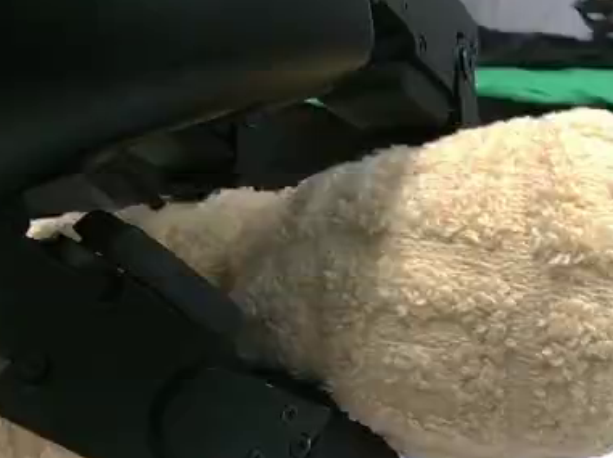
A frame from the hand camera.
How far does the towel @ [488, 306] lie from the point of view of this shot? 99 mm
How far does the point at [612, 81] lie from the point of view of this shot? 830 mm
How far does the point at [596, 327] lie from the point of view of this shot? 96 mm
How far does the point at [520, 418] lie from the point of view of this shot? 100 mm
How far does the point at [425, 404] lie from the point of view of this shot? 104 mm
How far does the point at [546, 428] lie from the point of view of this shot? 100 mm
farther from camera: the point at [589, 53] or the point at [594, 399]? the point at [589, 53]
